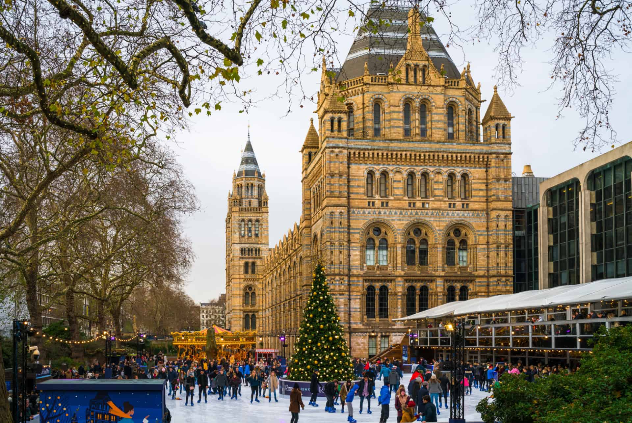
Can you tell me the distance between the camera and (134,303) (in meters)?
71.3

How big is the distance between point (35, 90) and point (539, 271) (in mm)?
41428

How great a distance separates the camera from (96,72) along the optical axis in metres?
14.5

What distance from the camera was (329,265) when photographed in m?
53.9

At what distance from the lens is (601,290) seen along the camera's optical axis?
29297 mm

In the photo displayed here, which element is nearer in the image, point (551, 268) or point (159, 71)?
point (159, 71)

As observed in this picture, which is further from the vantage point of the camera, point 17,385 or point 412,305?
point 412,305

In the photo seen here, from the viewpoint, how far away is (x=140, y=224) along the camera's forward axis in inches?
1426

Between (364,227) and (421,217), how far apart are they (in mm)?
4586

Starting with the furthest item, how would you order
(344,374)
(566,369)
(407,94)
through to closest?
(407,94), (344,374), (566,369)

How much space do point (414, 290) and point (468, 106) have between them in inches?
635

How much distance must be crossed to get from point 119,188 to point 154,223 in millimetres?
8217

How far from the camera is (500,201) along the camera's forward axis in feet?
184

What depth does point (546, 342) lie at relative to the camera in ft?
111

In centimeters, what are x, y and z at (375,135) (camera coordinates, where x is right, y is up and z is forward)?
(472, 601, 5750)

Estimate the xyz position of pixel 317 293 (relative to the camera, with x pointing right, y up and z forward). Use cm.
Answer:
(5, -375, 3325)

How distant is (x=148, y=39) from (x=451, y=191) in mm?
43499

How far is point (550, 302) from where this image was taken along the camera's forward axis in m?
31.5

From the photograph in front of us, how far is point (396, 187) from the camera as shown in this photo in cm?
5588

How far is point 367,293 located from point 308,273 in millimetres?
7559

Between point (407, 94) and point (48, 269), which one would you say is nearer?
point (48, 269)

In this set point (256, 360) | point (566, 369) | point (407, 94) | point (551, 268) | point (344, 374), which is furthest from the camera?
point (256, 360)

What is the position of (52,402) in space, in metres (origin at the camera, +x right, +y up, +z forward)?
(-5.91, -4.28, 16.34)
